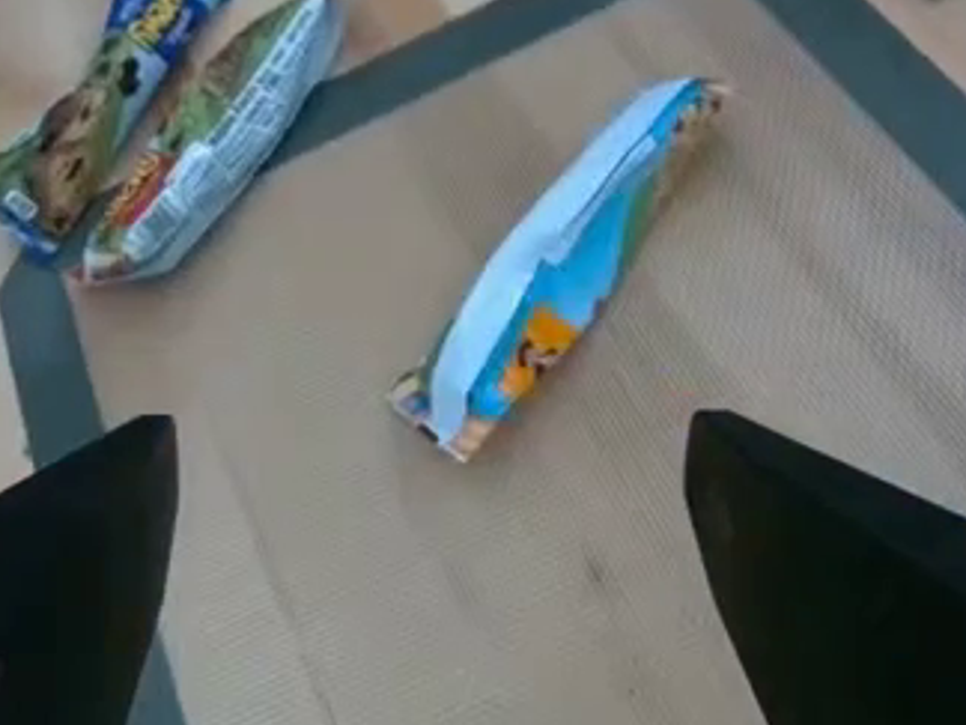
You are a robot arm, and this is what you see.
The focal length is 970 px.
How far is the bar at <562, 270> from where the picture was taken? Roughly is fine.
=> Somewhere near 26 centimeters.
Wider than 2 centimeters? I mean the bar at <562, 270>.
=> Yes
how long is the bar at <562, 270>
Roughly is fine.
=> Approximately 13 centimeters.
